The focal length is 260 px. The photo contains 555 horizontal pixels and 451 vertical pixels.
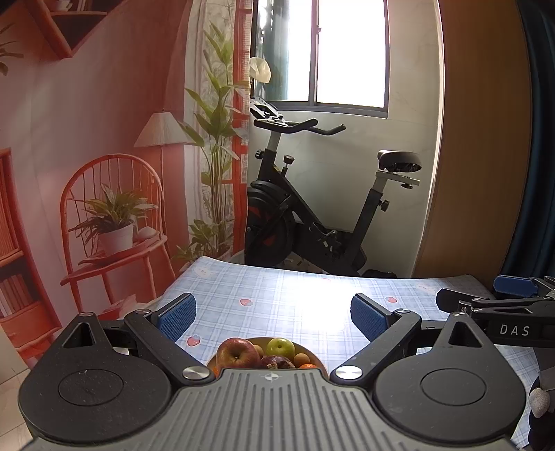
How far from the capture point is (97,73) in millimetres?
530

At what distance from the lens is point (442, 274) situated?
72.0 centimetres

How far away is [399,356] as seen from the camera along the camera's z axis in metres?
0.071

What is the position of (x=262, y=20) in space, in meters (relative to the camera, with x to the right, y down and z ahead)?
(-0.072, -1.582, 1.429)

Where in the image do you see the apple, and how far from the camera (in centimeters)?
[238,353], 31.6 centimeters

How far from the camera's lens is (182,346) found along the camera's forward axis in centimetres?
41.8

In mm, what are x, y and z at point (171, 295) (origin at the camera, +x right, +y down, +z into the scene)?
(-234, 143, 562)

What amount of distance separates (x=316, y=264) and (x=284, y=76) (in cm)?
125.3

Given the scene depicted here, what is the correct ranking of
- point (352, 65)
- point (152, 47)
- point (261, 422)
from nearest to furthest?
1. point (261, 422)
2. point (152, 47)
3. point (352, 65)

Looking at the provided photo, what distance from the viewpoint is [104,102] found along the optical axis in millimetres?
590

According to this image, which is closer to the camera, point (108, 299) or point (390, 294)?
point (390, 294)

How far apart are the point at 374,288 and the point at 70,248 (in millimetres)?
889

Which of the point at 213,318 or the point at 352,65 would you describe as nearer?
the point at 213,318

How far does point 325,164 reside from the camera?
1.452 meters

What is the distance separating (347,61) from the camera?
1.293 m

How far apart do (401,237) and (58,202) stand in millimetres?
1573

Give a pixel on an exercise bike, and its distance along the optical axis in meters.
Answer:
(312, 215), 1.267 meters

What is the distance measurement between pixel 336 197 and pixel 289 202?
0.345 metres

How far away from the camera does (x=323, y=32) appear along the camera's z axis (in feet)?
4.218
